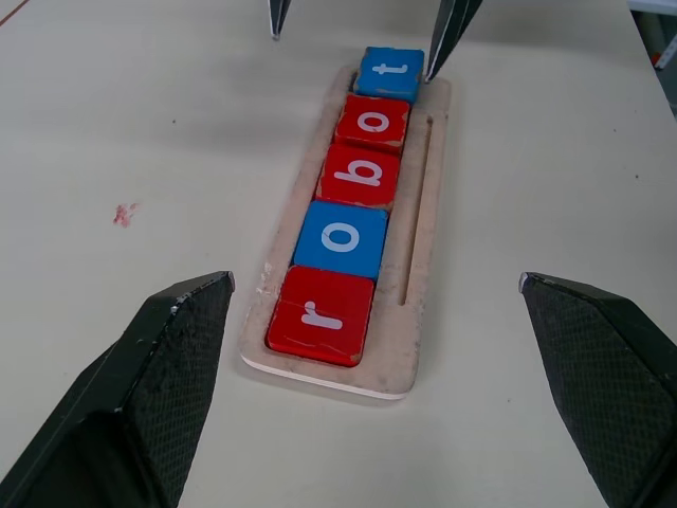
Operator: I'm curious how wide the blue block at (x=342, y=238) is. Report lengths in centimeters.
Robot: My estimate is 3 cm.
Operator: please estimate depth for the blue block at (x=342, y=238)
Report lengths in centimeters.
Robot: About 16 cm from the camera.
